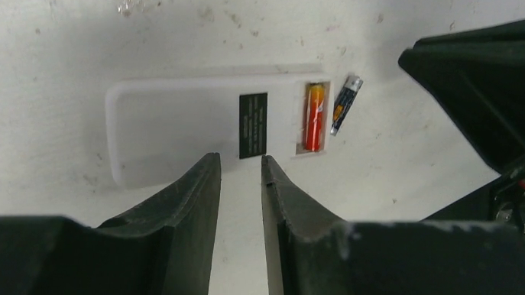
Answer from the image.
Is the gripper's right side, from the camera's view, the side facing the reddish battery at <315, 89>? Yes
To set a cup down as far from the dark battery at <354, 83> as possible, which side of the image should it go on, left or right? Left
